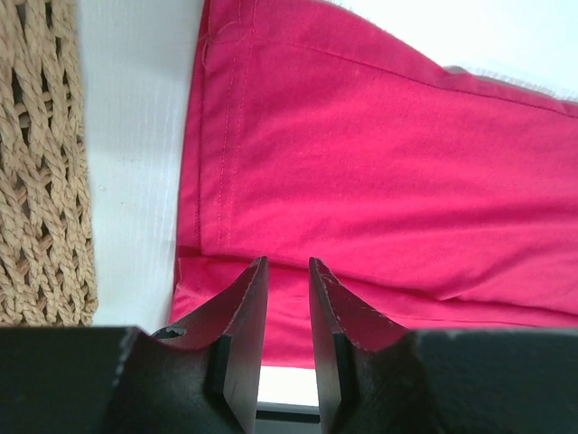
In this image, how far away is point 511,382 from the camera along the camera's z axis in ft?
0.115

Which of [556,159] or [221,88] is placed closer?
[221,88]

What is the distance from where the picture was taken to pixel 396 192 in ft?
0.741

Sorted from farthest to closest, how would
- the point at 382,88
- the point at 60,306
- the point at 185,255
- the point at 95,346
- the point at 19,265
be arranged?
1. the point at 185,255
2. the point at 60,306
3. the point at 382,88
4. the point at 19,265
5. the point at 95,346

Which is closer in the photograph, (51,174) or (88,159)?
(51,174)

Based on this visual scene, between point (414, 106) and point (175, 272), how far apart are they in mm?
189

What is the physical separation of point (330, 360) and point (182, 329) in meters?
0.033

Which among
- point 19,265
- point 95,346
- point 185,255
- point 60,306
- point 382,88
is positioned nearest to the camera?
point 95,346

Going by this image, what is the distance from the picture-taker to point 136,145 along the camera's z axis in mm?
202

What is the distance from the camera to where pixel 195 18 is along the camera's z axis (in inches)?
6.53

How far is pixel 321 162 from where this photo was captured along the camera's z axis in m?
0.212

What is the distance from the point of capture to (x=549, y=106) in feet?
0.652

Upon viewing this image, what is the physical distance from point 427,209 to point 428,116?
6.2 centimetres

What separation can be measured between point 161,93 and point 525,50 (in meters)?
0.182

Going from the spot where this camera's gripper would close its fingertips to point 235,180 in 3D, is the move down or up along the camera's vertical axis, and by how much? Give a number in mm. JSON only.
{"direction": "up", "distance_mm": 41}

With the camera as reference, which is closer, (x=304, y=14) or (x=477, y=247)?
(x=304, y=14)

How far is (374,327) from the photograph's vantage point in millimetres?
81

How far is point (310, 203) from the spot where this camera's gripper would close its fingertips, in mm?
85

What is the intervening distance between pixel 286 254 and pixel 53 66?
16.3 cm

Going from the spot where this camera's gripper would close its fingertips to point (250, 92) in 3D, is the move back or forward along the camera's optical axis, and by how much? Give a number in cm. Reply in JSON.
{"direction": "forward", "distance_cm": 3.5}

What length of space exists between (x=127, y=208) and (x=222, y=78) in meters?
0.103

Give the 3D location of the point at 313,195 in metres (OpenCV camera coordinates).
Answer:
(0.013, -0.016, 0.225)

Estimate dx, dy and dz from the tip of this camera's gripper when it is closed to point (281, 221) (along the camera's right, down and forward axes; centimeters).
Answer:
(-0.5, -1.7, 8.6)

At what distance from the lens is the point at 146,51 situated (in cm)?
17.3

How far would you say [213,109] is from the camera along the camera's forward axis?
0.619ft

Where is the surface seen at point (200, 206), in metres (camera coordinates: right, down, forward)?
(-0.055, -0.009, 0.224)

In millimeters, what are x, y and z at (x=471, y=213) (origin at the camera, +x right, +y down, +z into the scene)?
(115, -5, 237)
